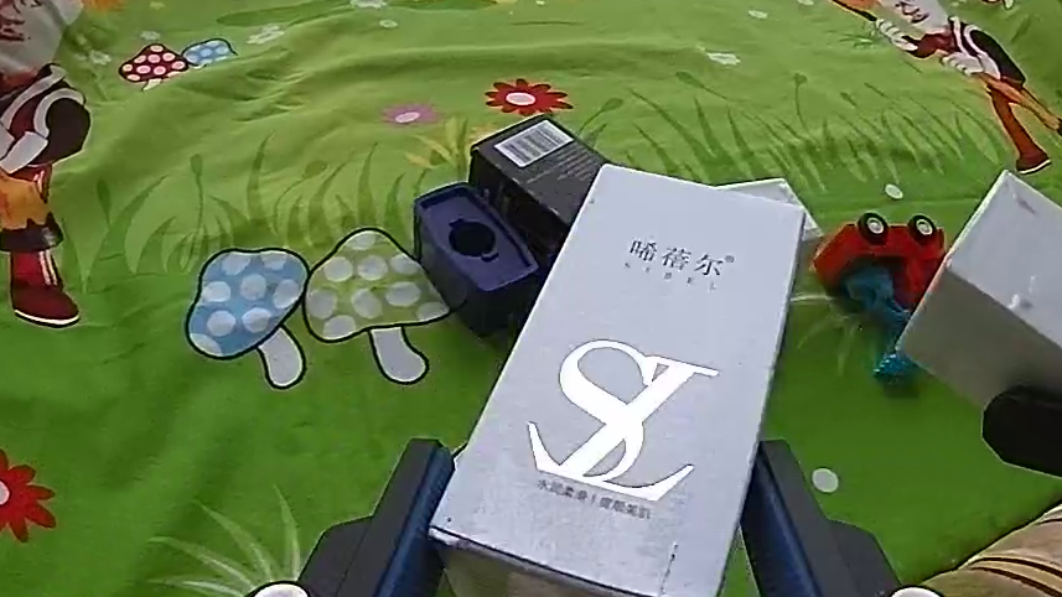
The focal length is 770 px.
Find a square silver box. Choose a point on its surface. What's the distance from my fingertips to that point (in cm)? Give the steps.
Where the fingertips would meet: at (592, 456), depth ≈ 13.1 cm
Square silver box: at (604, 471), depth ≈ 10.6 cm
Forward = object depth − fingertip depth = 10.6 − 13.1 = -2.5 cm
Right of the fingertips ≈ 0.2 cm
Down from the fingertips ≈ -0.4 cm
Straight-line distance = √(forward² + right² + down²) = √((-2.5)² + 0.2² + (-0.4)²) = 2.5 cm
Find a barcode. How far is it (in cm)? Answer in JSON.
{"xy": [542, 141], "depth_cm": 28.6}
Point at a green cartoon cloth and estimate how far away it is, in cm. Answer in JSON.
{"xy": [190, 6], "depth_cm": 37.4}
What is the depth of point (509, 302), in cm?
26.4
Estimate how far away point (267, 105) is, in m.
0.337
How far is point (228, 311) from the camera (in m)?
0.252
